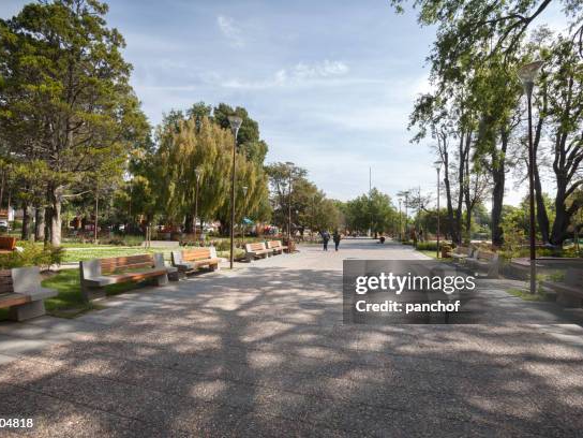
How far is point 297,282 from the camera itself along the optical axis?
967 cm

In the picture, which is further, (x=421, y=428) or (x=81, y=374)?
(x=81, y=374)

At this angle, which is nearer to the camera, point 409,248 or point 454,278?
point 454,278

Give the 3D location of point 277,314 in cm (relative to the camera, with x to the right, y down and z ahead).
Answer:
(-26, 166, 605)

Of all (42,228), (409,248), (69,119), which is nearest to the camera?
(69,119)

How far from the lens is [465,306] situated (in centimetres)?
701

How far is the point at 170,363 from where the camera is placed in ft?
12.3

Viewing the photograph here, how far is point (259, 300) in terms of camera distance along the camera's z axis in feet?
23.8

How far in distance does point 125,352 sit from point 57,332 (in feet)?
4.78

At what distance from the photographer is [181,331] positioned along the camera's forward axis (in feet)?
16.3

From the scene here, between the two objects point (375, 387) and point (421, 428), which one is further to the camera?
point (375, 387)

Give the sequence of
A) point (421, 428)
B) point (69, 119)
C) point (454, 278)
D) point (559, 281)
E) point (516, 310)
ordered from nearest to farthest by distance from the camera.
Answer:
point (421, 428)
point (516, 310)
point (559, 281)
point (454, 278)
point (69, 119)

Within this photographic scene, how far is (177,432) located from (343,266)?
11.8m

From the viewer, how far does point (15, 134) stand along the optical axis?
1652 cm

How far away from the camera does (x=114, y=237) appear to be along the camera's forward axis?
87.6 feet

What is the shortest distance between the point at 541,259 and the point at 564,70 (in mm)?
9385

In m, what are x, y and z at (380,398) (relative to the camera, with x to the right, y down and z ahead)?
(0.78, 1.57, 3.05)

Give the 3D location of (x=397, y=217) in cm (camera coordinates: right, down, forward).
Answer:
(2272, -33, 7534)

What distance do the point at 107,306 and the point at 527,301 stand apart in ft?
28.1

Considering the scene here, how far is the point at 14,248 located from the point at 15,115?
880cm

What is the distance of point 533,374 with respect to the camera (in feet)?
11.9

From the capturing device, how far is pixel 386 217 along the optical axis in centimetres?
7309

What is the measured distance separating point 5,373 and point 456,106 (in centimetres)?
1333
